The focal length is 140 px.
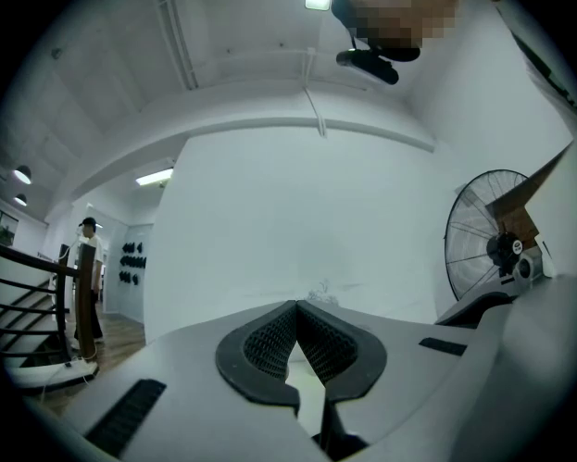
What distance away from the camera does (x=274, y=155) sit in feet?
2.515

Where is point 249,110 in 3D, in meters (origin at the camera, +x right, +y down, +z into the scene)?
(-0.307, -0.939, 0.874)

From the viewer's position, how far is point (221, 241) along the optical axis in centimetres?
57.8

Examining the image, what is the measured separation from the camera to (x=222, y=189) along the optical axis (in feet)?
2.206

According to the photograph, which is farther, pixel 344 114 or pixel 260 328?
pixel 344 114

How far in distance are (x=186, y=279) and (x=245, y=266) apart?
27.8cm

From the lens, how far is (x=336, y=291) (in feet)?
1.701

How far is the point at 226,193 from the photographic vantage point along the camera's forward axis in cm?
66.5

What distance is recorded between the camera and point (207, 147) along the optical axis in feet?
2.617

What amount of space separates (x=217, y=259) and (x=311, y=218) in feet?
1.475

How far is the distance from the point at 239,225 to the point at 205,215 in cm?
19.1

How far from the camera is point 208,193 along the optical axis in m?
0.664

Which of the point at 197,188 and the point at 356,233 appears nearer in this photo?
the point at 356,233

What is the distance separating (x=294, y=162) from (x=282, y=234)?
43.8cm

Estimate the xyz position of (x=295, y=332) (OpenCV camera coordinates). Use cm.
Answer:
(0.6, 8.1, 9.6)

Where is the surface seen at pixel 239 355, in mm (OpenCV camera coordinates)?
(-20, 50, 43)

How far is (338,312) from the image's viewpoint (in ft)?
0.261

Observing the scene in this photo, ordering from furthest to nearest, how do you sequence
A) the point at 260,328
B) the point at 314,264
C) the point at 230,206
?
the point at 230,206
the point at 314,264
the point at 260,328

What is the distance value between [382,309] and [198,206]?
0.985m

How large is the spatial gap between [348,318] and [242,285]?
526 millimetres

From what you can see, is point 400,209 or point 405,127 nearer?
point 400,209

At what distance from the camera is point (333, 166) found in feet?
2.460

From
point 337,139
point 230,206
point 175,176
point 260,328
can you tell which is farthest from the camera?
point 337,139
